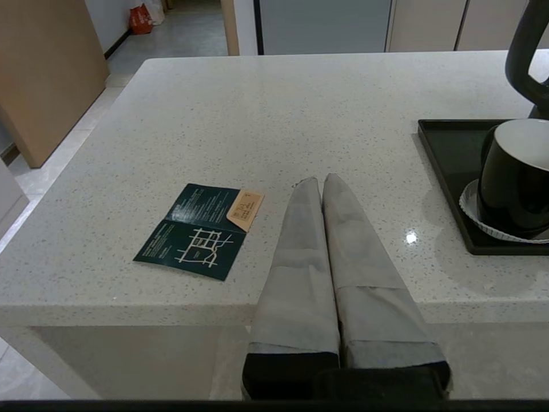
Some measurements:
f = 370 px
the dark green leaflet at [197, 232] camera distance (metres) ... 0.393
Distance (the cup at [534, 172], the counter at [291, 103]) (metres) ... 0.383
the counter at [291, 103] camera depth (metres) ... 0.605
